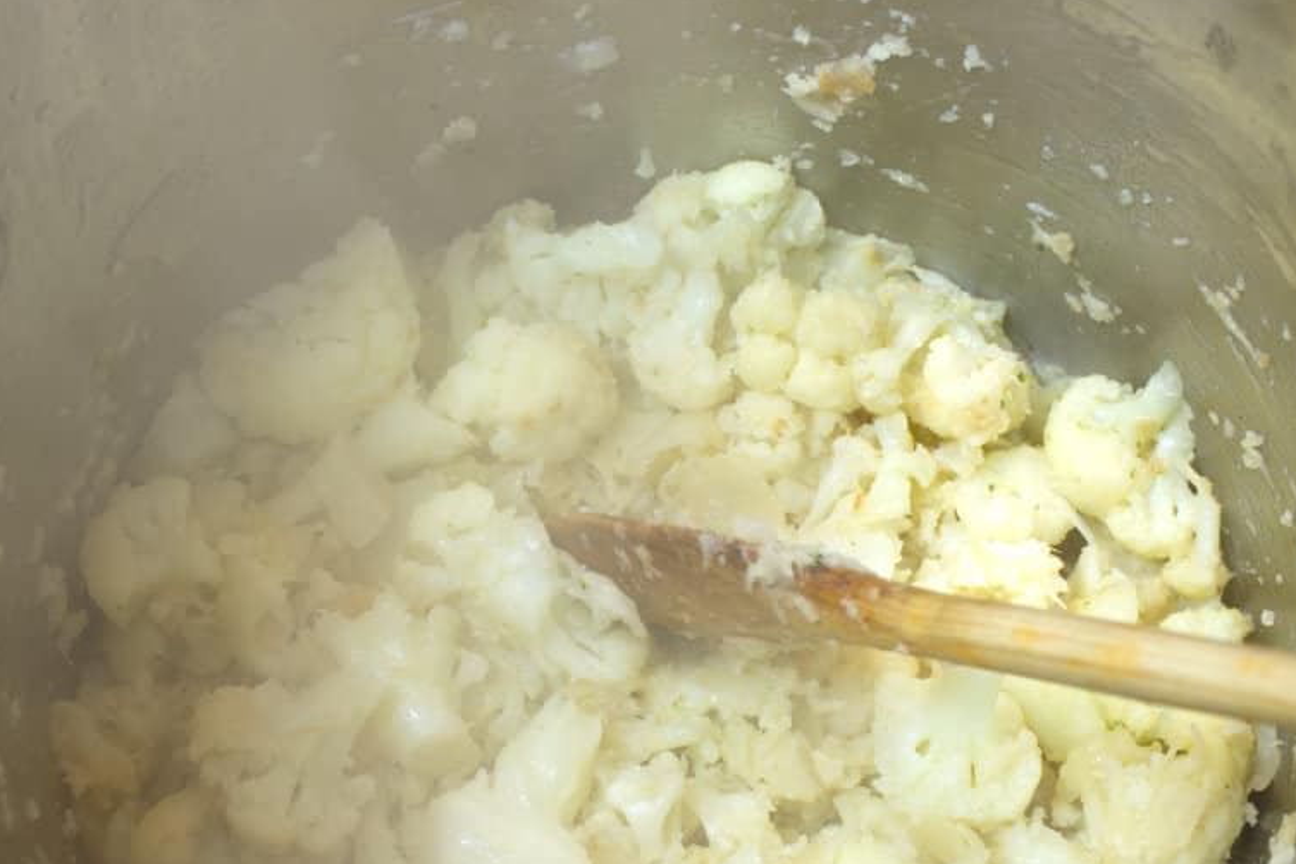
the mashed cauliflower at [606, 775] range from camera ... 43.1 centimeters
